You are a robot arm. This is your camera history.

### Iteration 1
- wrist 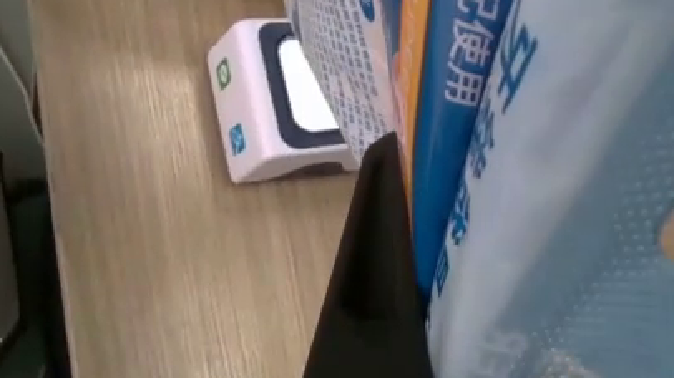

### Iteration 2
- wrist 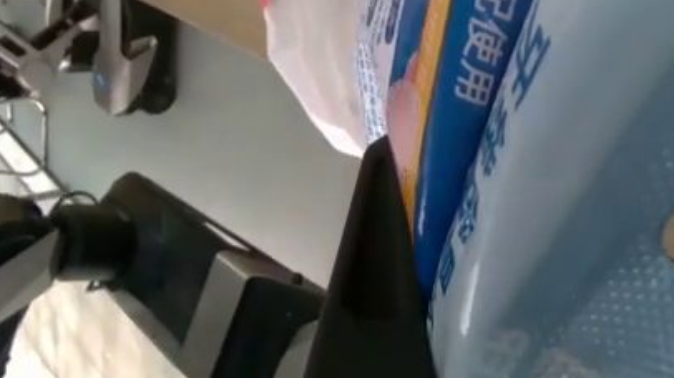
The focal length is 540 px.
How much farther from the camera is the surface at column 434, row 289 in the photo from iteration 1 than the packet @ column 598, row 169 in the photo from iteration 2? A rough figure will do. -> 2 cm
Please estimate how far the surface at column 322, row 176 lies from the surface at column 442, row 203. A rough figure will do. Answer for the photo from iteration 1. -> 33 cm
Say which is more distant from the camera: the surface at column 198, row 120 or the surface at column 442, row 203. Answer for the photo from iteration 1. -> The surface at column 198, row 120
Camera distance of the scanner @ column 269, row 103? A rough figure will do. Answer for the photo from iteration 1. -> 34 cm
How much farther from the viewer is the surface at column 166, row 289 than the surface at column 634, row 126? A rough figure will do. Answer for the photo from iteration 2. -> 53 cm
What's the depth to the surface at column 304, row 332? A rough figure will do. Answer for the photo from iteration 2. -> 50 cm
